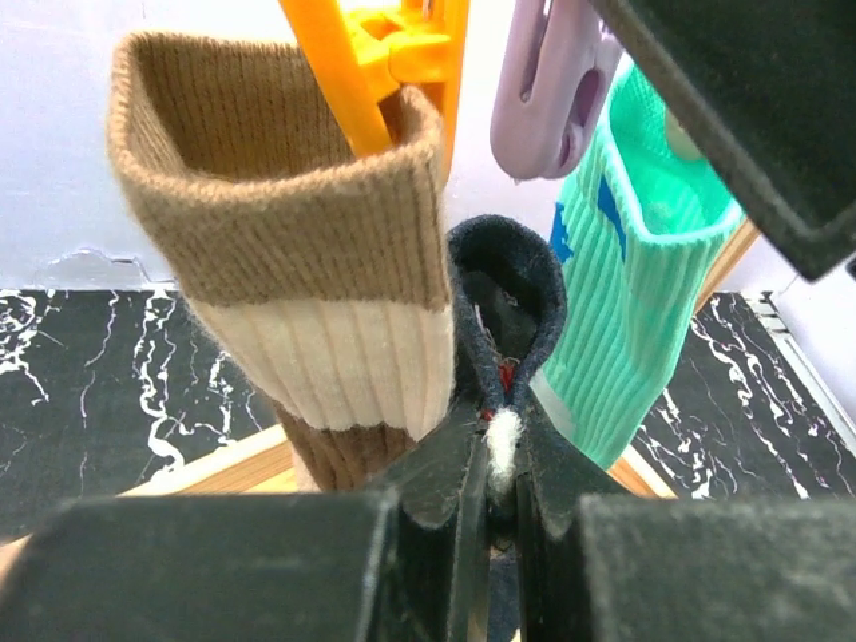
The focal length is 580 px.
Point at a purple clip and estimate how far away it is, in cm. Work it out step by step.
Location: (562, 50)
Endpoints: (501, 79), (603, 100)
Size in pixels = √((603 - 501)² + (100 - 79)²) = 104 px
Physical size ≈ 1.8 cm
Depth = focal length × physical size / size in pixels = 580 × 1.8 / 104 = 10.0 cm
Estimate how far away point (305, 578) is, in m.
0.031
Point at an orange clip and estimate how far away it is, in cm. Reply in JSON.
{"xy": [377, 50], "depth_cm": 6.8}
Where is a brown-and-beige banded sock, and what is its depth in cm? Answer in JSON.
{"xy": [236, 139], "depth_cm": 8.3}
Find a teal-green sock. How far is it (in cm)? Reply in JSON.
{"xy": [649, 214], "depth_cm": 13.2}
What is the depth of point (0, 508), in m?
0.390
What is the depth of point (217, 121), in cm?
8.1
